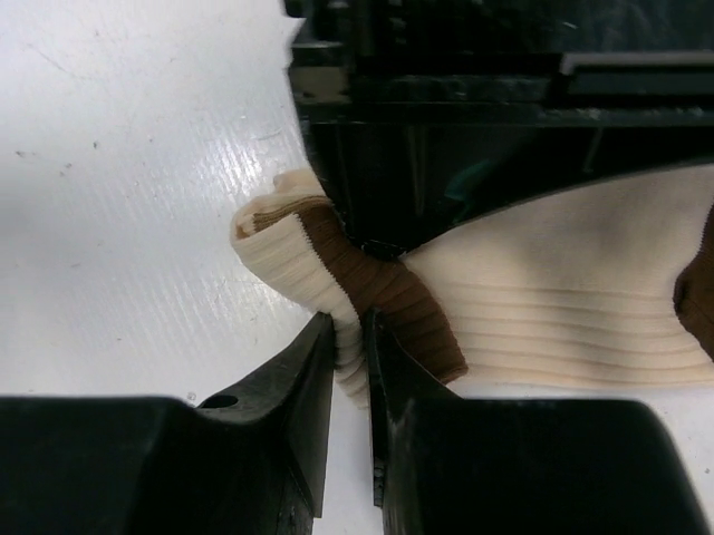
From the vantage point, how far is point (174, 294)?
18.2 cm

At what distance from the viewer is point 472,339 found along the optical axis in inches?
6.43

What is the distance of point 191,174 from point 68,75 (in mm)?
72

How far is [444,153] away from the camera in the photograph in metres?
0.107

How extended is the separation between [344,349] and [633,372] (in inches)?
4.14

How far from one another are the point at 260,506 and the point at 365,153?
0.255ft

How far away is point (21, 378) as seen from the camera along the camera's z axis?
19.0cm

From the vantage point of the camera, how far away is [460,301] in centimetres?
16.3

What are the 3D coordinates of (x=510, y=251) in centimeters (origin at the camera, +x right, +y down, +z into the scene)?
(5.3, -0.5, 16.0)

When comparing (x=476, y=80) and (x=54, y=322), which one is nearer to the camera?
(x=476, y=80)

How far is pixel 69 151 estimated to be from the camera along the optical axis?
187 mm

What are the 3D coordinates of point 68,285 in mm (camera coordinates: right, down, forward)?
(-129, 9, 188)

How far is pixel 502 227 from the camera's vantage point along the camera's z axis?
0.160 m

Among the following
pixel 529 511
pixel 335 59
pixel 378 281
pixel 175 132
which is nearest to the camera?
pixel 529 511

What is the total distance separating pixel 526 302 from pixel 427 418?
0.453ft

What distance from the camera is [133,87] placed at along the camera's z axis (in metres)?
0.184

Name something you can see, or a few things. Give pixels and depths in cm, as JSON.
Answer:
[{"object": "cream sock", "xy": [536, 301], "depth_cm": 16.0}]

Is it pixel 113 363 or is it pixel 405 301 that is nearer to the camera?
pixel 405 301
